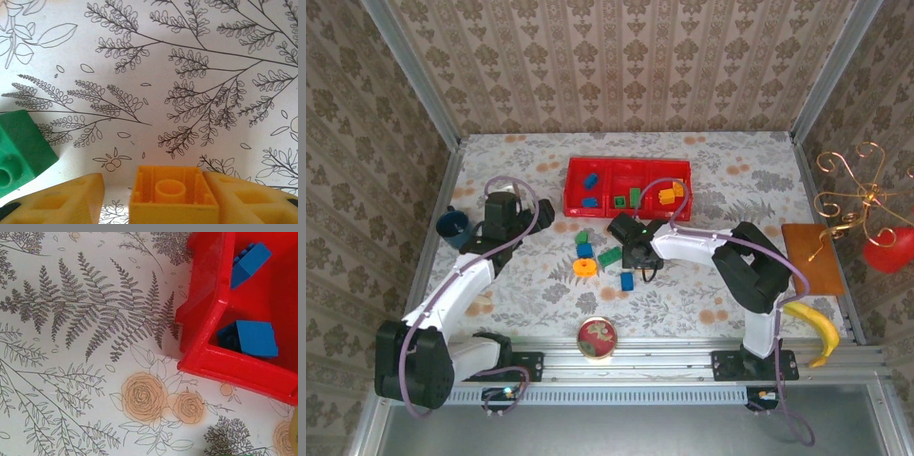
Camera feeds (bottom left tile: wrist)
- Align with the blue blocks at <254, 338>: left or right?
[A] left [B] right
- [B]
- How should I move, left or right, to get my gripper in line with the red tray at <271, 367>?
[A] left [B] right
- [B]
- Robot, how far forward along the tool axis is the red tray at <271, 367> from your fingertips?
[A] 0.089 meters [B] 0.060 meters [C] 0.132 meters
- [C]
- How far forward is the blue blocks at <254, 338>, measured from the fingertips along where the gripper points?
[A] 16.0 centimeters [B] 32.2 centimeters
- [A]
